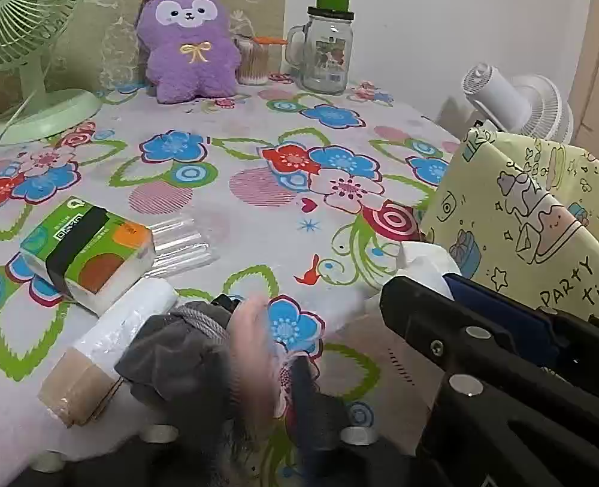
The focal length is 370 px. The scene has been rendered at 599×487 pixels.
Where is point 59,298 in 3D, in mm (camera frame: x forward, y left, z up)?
(192, 148, -32)

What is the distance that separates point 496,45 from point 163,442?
1072 millimetres

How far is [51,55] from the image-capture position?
1.457ft

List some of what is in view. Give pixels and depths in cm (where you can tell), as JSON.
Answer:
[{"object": "glass jar", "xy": [327, 42]}, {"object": "green fan", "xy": [4, 0], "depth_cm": 22.1}, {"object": "purple plush", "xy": [190, 42], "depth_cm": 43.7}, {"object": "flowered tablecloth", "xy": [250, 174], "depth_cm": 32.5}, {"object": "white roll", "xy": [106, 360]}, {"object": "pink packet", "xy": [257, 357]}]

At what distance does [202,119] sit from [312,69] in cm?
21.3

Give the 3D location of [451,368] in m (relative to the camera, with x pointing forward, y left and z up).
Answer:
(0.080, -0.037, -0.029)

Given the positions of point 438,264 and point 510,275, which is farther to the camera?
point 510,275

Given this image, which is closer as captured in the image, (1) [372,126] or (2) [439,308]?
(2) [439,308]

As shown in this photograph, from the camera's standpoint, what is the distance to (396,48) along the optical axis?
699 millimetres

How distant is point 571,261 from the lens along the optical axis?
0.481 feet

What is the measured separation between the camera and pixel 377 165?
0.370 m

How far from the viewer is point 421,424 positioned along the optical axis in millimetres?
164

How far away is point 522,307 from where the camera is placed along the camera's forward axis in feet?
0.348

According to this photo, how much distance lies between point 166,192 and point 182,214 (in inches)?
1.45

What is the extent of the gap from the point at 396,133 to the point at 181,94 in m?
0.291

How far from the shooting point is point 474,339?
0.082 metres

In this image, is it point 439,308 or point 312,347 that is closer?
point 439,308

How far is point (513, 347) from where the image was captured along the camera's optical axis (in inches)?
3.25
